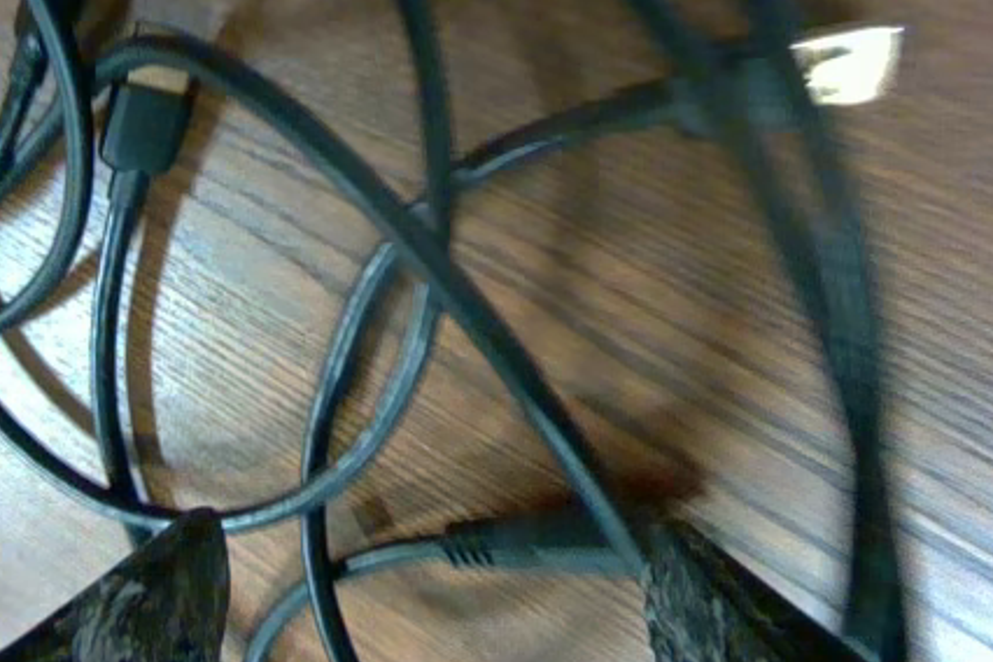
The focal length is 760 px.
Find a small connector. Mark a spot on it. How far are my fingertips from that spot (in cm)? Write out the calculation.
Where the fingertips would meet: pixel (441, 566), depth ≈ 9.5 cm
Small connector: pixel (152, 101), depth ≈ 16.1 cm
Ahead = object depth − fingertip depth = 16.1 − 9.5 = 6.6 cm
Right of the fingertips ≈ -6.2 cm
Down from the fingertips ≈ -7.5 cm
Straight-line distance = √(ahead² + right² + down²) = √(6.6² + (-6.2)² + (-7.5)²) = 11.8 cm
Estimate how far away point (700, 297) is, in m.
0.14
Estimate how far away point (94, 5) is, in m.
0.17
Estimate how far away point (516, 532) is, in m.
0.15
